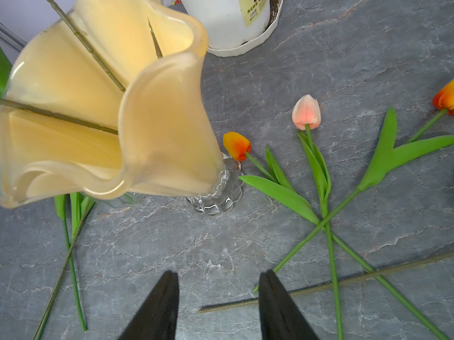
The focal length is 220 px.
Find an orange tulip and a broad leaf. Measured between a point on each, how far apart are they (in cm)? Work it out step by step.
Orange tulip: at (237, 144), depth ~ 29.9 cm
Broad leaf: at (286, 196), depth ~ 26.6 cm
Difference across the image ~ 8.4 cm
Depth difference = 29.9 - 26.6 = 3.3 cm
Total distance = sqrt(difference across the image**2 + depth difference**2) = sqrt(8.4**2 + 3.3**2) = 9.0 cm
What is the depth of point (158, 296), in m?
0.08
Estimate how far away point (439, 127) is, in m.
0.25
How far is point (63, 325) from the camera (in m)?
0.33
